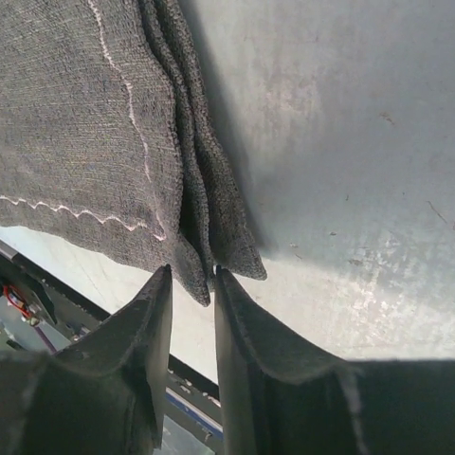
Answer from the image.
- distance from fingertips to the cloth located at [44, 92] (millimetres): 92
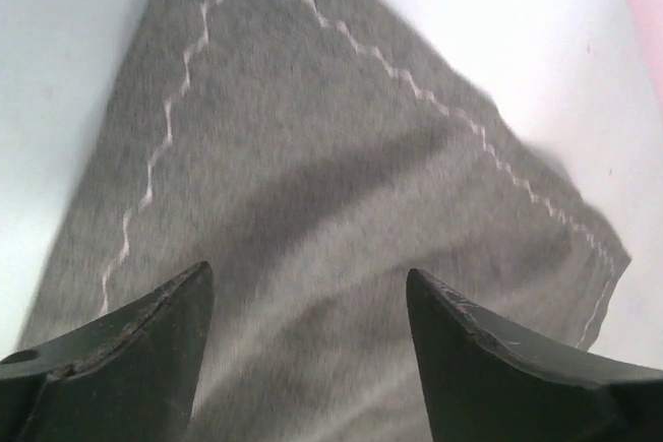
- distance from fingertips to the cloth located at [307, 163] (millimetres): 68
